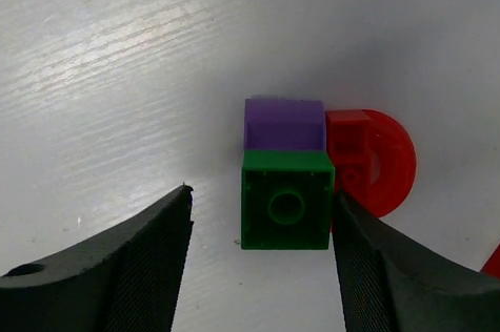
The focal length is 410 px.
With the gripper camera view in mind, would the purple brick located at (284, 122) be wider than 2 cm? Answer: Yes
From the green brick located at (286, 200), in which camera directions and by how much does the purple brick located at (284, 122) lie? Left/right, up/down, forward/back please. [cm] Round it. Answer: 0 cm to the left, 3 cm up and 1 cm forward
